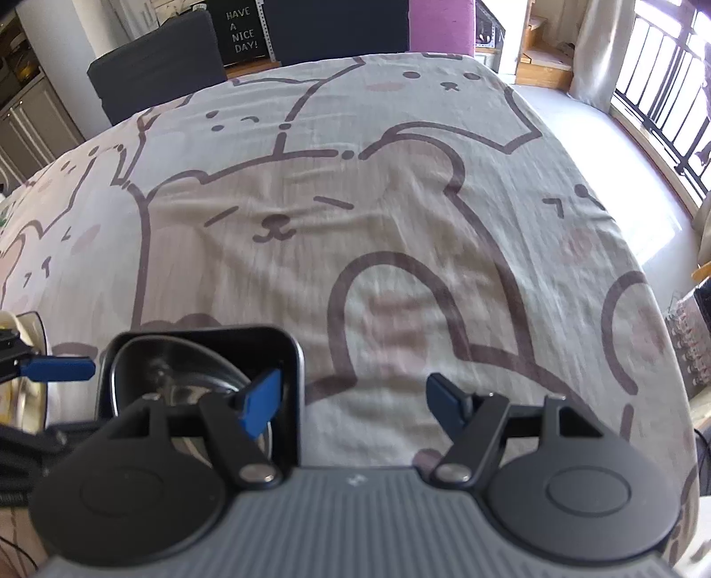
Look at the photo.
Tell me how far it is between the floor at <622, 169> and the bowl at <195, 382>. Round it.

About 2.17 meters.

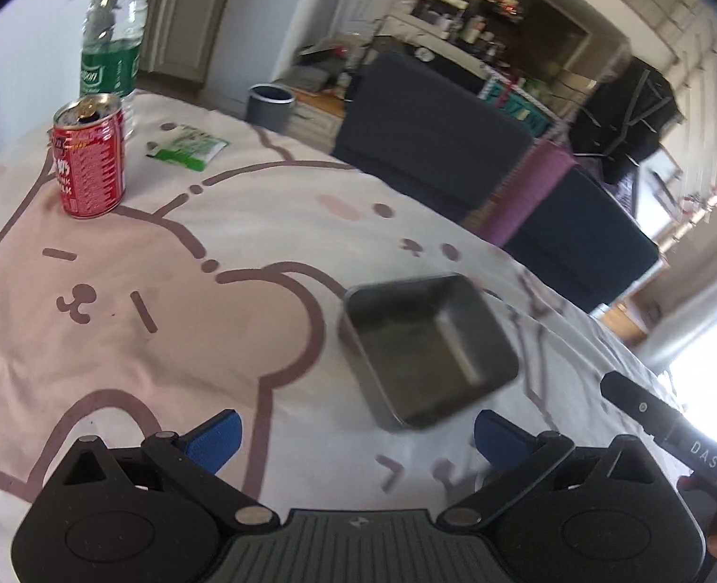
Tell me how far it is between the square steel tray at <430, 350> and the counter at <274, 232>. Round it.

About 0.17 meters.

